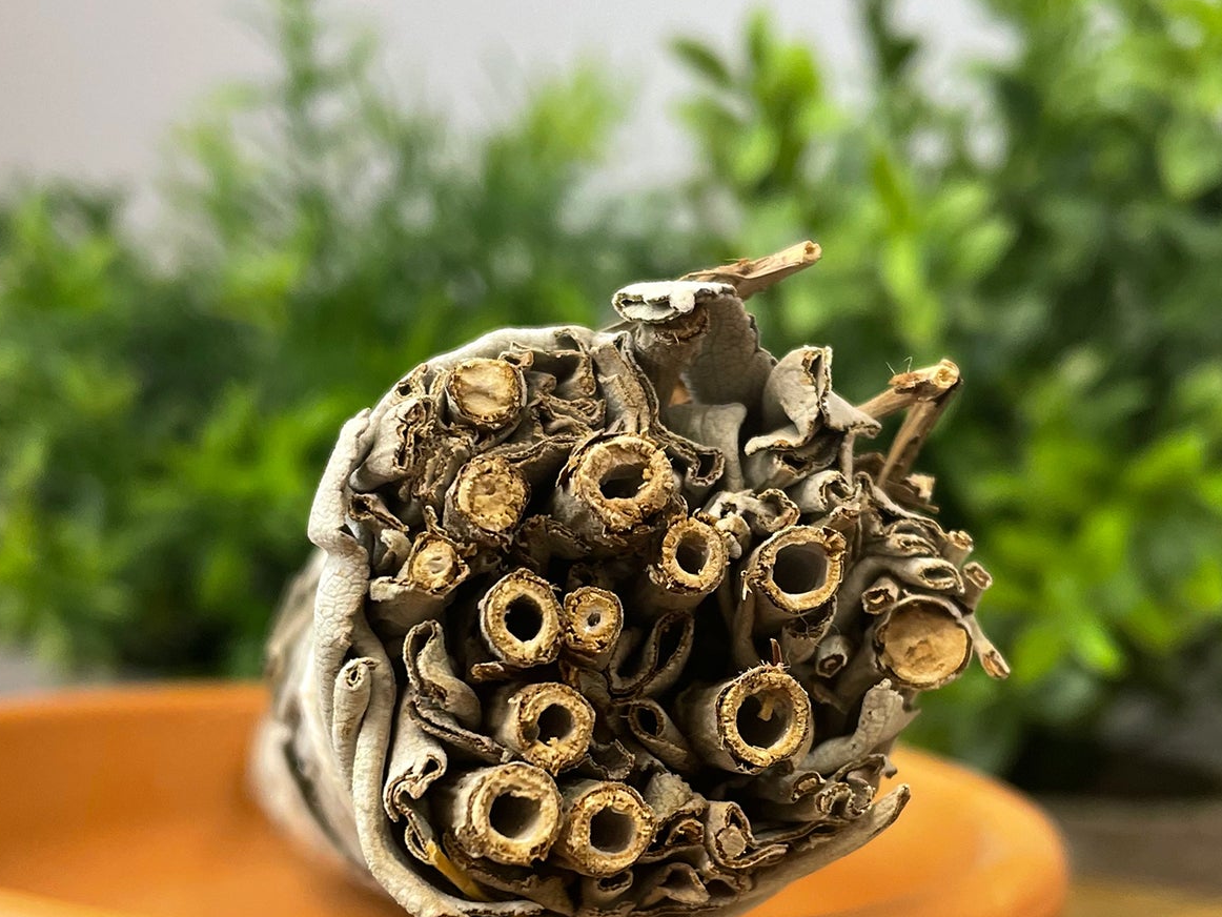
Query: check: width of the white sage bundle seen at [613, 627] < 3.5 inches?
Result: Yep.
